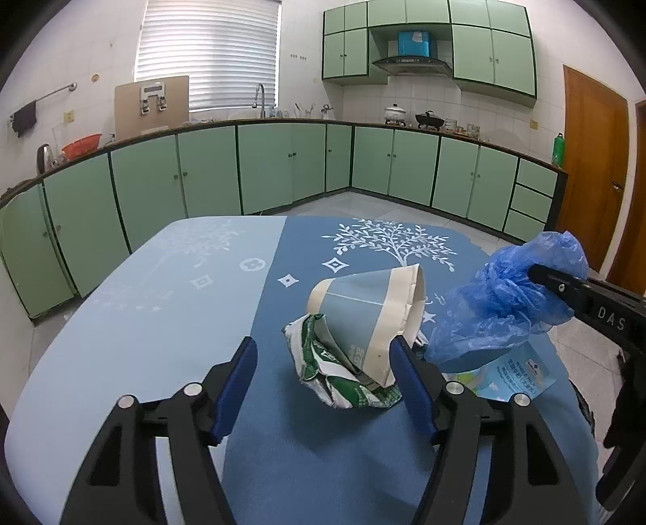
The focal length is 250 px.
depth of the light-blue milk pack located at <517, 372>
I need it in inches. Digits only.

5.2

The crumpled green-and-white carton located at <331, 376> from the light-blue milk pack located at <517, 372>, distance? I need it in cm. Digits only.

14.4

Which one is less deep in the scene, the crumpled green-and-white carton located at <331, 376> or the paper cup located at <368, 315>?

crumpled green-and-white carton

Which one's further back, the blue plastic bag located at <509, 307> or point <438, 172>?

point <438, 172>

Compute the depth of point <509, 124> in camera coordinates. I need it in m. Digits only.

1.524

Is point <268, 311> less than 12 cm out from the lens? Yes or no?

No

